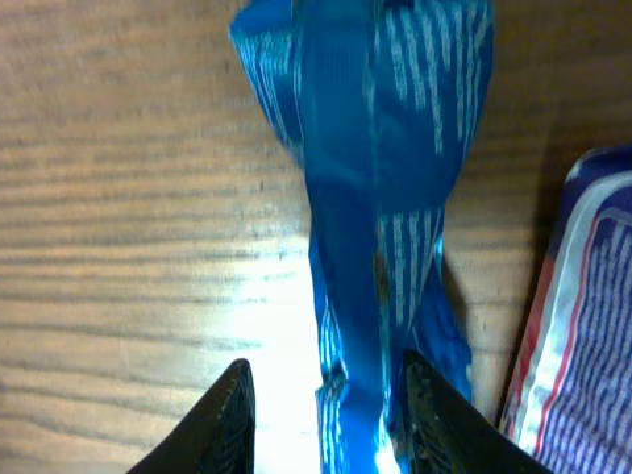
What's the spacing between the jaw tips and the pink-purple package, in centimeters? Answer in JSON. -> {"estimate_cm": 6.0}
